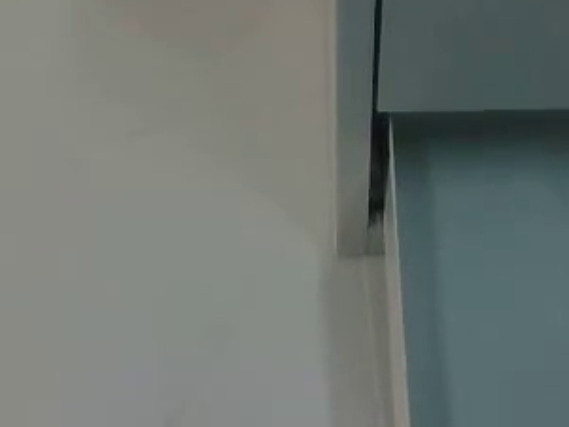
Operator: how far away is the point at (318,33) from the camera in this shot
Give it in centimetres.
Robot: 67.6 cm.
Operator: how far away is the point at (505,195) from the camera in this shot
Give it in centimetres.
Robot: 56.1 cm.
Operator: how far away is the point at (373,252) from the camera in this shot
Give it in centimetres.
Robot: 56.7 cm.
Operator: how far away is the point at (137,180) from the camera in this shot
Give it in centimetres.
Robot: 60.4 cm.
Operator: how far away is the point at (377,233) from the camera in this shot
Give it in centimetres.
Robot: 56.1 cm.
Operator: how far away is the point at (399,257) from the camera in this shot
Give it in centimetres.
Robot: 53.3 cm.
